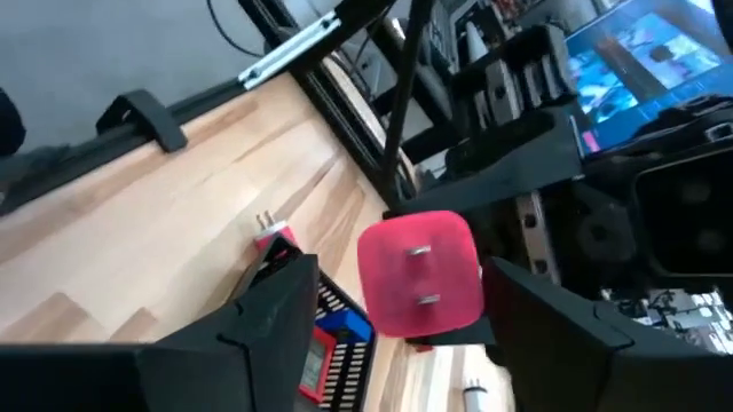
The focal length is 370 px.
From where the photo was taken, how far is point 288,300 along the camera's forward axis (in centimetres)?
7.7

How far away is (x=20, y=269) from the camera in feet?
0.734

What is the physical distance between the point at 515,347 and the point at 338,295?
0.937ft

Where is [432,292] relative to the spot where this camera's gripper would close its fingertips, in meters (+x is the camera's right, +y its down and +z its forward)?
(0.009, 0.006, -0.001)

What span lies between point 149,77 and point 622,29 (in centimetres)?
151.6

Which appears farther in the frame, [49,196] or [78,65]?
[78,65]

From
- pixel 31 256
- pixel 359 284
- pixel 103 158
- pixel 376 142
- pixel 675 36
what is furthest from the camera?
pixel 675 36

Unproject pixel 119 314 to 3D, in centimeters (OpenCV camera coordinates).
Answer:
(-17.1, 7.3, 25.6)

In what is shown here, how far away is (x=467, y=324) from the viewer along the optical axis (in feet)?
0.357

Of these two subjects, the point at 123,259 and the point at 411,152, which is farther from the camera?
the point at 411,152

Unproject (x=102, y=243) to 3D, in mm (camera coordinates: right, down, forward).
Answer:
(-189, 25, 265)

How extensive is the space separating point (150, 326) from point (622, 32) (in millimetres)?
1324

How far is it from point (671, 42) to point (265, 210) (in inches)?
42.38

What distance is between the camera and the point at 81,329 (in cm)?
23.6

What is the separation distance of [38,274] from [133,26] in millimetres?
1468

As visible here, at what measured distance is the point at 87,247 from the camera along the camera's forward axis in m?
0.256

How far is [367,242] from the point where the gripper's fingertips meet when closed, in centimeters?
1.4

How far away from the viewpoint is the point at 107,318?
24.9 centimetres

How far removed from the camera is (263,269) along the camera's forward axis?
32.9 centimetres

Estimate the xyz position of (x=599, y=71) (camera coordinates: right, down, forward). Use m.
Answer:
(0.644, -0.378, 1.018)

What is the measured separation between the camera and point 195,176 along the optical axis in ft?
1.140

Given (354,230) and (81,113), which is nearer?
(354,230)

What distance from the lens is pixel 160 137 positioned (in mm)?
326

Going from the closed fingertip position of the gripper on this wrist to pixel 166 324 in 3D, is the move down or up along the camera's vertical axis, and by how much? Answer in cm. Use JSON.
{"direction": "down", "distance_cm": 6.9}

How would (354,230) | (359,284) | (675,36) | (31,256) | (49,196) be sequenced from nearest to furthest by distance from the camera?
(31,256) → (49,196) → (359,284) → (354,230) → (675,36)

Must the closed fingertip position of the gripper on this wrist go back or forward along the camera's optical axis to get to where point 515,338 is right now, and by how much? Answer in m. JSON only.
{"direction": "back", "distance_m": 0.023}

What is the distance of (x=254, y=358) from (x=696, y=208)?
0.536ft
